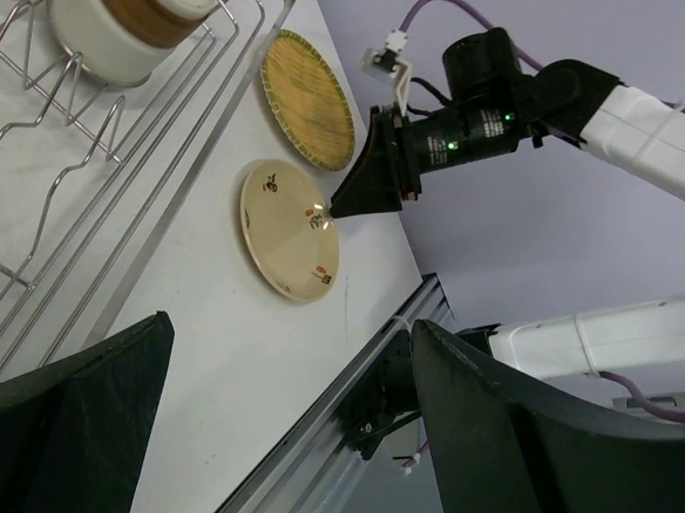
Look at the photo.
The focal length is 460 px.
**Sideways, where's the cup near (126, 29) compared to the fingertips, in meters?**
0.109 m to the left

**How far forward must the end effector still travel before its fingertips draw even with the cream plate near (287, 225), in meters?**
0.268 m

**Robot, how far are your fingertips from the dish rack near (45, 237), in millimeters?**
215 mm

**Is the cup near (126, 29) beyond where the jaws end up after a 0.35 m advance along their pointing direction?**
No

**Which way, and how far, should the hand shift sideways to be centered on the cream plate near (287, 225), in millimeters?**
19 mm to the left

